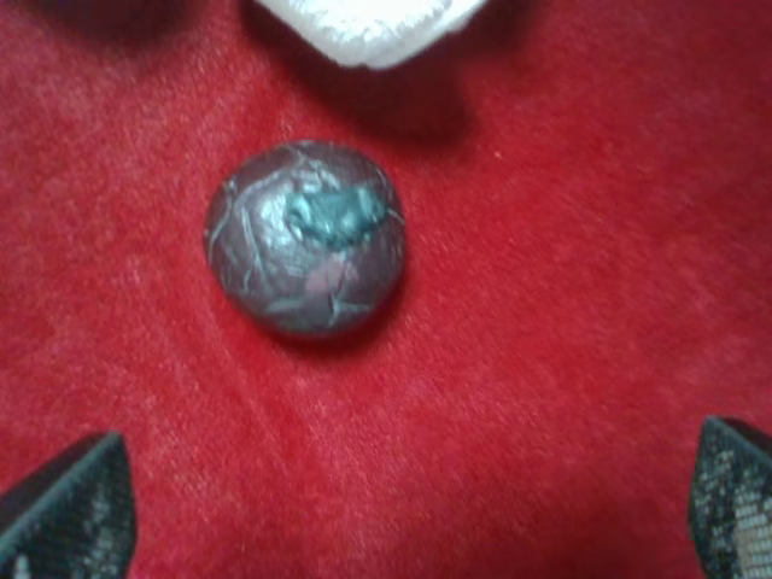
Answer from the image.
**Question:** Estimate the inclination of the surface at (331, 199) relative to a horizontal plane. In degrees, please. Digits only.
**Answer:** 19

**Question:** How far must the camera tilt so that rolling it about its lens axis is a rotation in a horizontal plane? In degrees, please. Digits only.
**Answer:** 10

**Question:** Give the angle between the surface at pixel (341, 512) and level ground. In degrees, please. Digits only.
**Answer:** 0

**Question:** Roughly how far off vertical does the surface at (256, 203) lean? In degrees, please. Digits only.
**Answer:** 62

